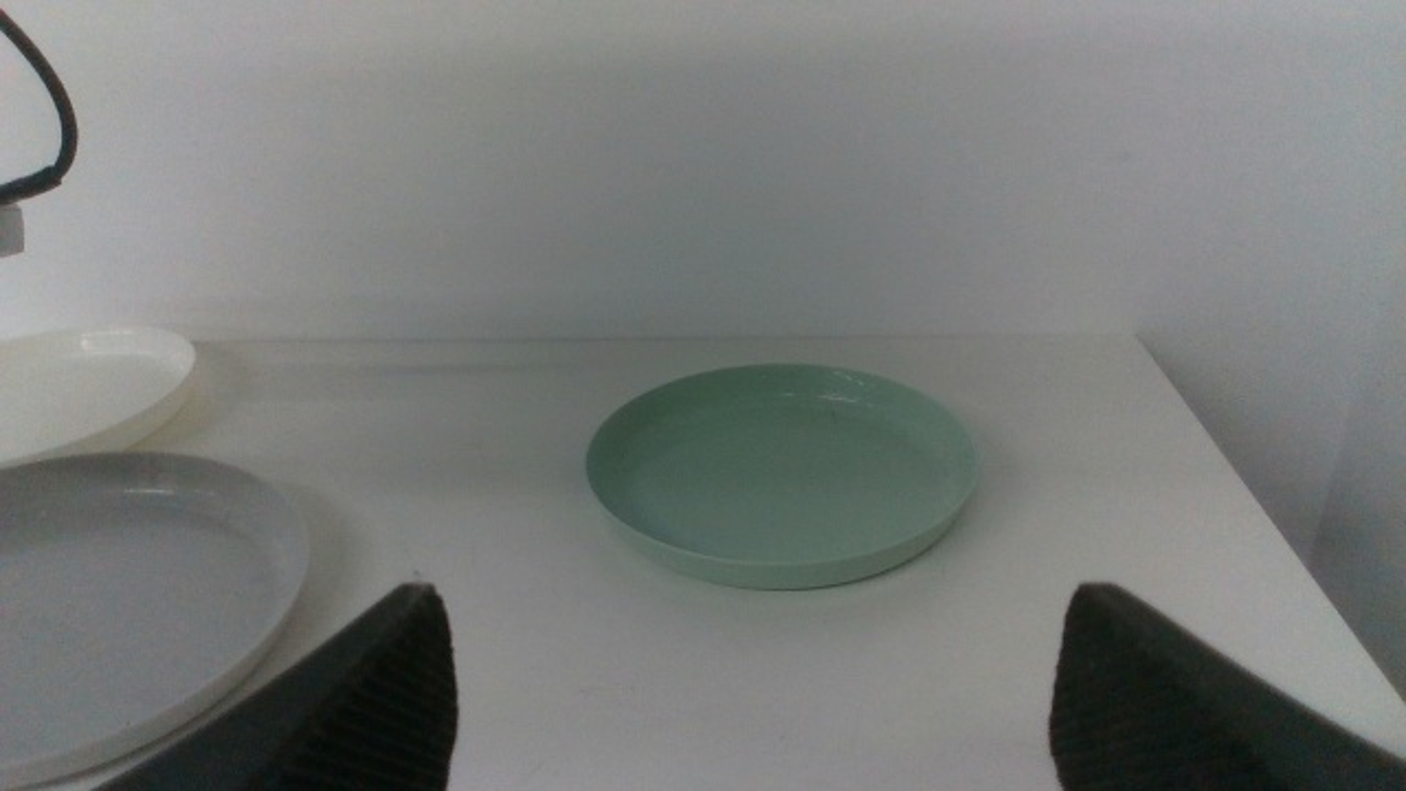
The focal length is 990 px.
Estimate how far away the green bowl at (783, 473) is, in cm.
46.6
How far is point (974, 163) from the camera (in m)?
0.591
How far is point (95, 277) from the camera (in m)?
0.663
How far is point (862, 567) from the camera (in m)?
0.409
